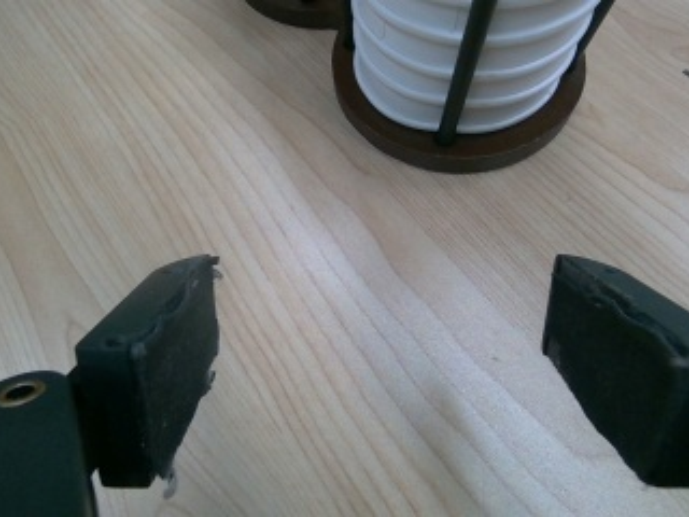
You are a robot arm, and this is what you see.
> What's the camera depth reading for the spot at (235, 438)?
16 centimetres or so.
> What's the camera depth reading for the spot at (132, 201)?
20 centimetres or so.
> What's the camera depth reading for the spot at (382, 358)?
16 centimetres or so.
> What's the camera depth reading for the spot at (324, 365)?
16 centimetres or so.
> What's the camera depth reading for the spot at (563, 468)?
15 centimetres or so.
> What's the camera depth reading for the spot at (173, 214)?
19 centimetres or so.
